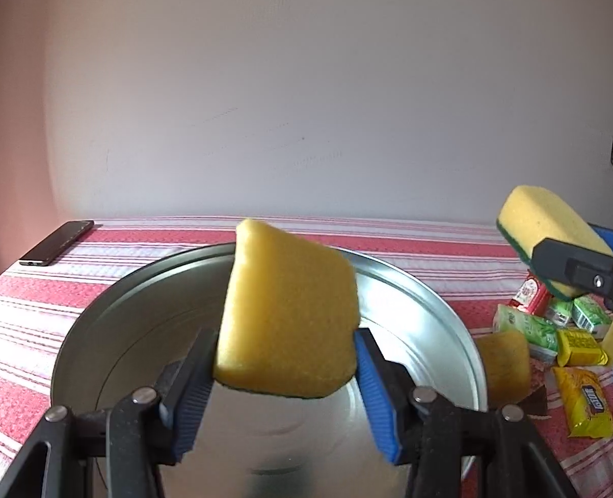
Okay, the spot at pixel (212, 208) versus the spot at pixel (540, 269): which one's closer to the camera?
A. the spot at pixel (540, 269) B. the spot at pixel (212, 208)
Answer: A. the spot at pixel (540, 269)
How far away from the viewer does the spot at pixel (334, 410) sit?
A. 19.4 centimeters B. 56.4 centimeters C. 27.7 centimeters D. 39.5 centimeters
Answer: A. 19.4 centimeters
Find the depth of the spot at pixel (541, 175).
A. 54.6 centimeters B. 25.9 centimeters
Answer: A. 54.6 centimeters
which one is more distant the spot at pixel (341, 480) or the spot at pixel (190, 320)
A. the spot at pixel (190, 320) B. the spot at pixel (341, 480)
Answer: A. the spot at pixel (190, 320)
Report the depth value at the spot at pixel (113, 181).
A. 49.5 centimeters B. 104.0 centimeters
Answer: A. 49.5 centimeters
